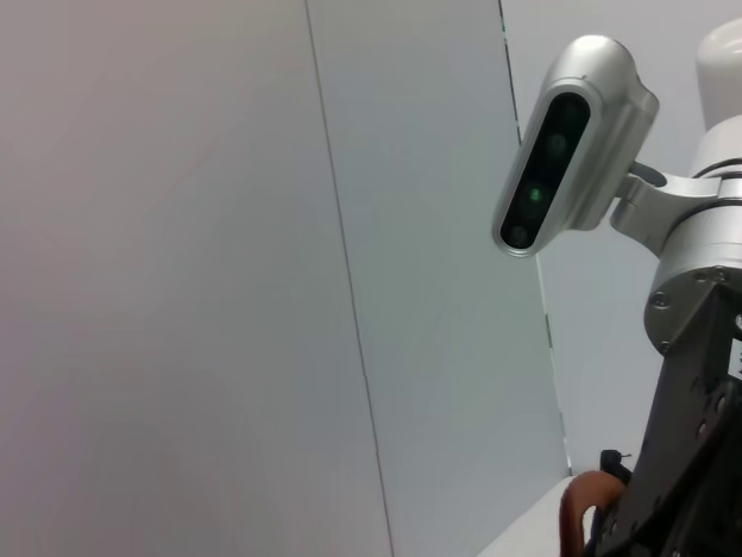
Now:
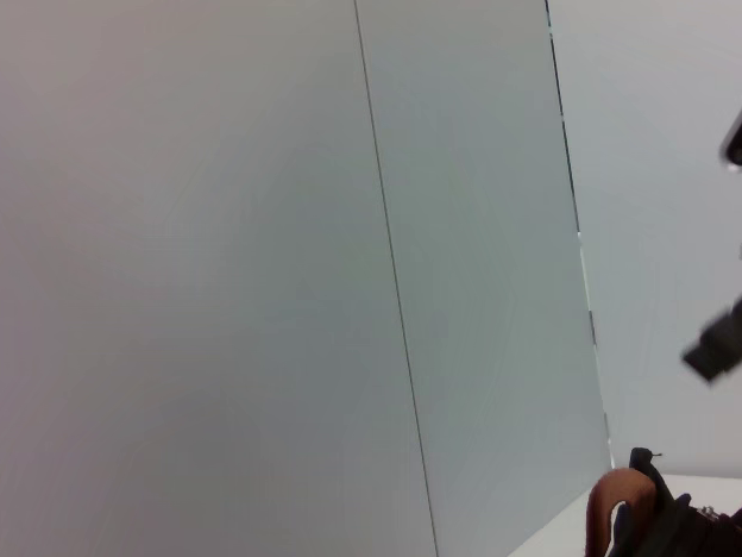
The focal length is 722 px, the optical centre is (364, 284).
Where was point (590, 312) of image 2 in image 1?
[546, 315]
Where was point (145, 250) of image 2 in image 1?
[87, 255]
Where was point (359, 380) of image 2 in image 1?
[314, 386]
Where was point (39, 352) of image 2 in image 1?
out of view
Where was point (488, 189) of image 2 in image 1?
[443, 193]
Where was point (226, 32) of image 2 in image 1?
[173, 29]
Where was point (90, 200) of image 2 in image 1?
[28, 202]
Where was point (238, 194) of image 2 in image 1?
[187, 196]
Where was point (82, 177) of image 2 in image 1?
[19, 178]
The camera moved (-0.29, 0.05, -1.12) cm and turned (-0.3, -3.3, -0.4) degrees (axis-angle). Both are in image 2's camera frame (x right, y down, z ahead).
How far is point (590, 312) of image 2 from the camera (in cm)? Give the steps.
Match in image 1: (546, 315)
Lens distortion: small
Corrected for the turn = (546, 315) rotated by (0.3, 3.3, 0.4) degrees = (591, 313)
Disparity in x = 591 - 590 = 1 px, too small to triangulate
Depth by eye ~ 94.6 cm
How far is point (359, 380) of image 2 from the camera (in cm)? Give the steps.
Match in image 1: (314, 386)
Lens distortion: small
Corrected for the turn = (314, 386) rotated by (0.3, 3.3, 0.4) degrees = (355, 382)
Disparity in x = 355 - 359 = -4 px, too small to triangulate
Depth by eye ~ 62.5 cm
